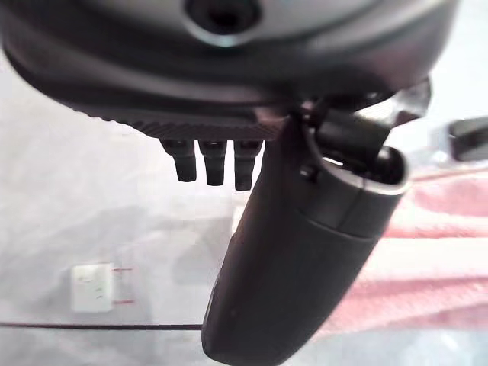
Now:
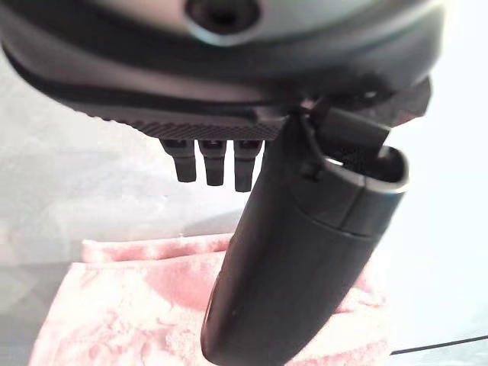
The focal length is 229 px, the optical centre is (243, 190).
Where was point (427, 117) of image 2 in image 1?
hidden
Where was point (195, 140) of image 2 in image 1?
on the gripper
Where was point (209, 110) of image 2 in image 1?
on the gripper
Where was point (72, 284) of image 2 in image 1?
out of view
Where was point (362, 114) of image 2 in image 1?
on the gripper
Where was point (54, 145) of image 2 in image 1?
out of view
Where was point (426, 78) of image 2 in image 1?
on the gripper
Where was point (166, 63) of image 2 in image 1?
on the gripper
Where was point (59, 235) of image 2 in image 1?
out of view
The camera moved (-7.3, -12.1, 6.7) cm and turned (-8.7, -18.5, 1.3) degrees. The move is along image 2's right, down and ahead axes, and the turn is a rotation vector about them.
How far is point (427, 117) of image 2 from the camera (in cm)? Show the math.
Match in image 1: hidden, so can't triangulate
Estimated depth ≈ 28.1 cm
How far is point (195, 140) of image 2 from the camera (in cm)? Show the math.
Match in image 1: it moves with the camera, so can't triangulate
Estimated depth ≈ 5.6 cm
